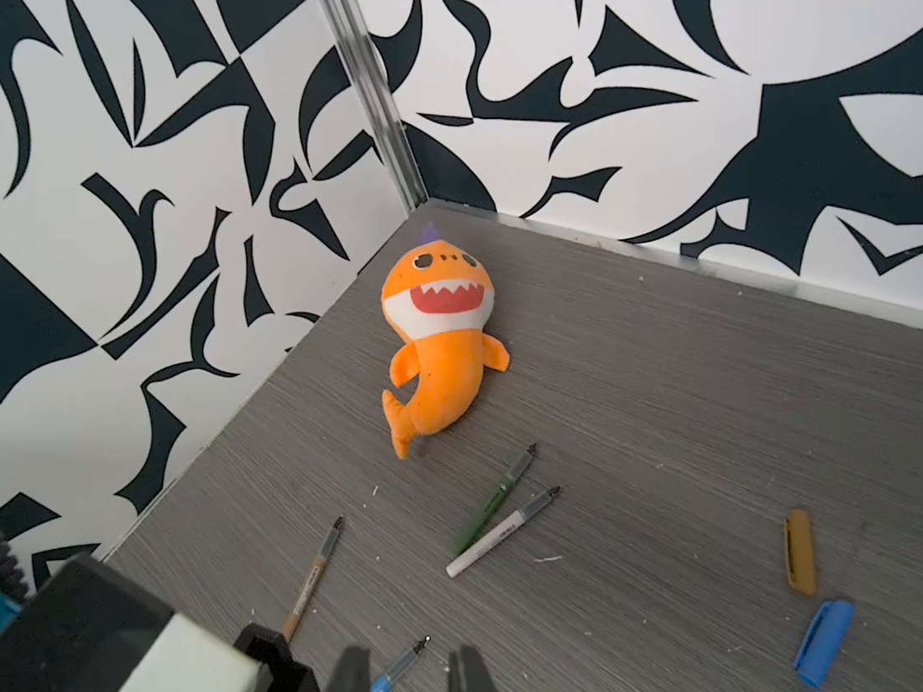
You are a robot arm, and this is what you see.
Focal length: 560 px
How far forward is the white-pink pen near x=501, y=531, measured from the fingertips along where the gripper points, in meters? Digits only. 0.313
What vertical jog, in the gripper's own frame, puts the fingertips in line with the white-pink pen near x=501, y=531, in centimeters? 26.7 down
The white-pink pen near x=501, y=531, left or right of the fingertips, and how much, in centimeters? 8.3 right
